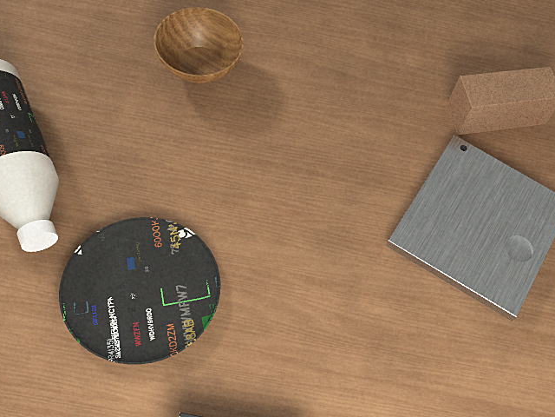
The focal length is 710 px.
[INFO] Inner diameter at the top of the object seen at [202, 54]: 0.086 metres
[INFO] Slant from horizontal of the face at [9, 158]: 4 degrees
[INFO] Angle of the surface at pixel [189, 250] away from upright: 76 degrees
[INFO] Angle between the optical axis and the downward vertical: 27 degrees
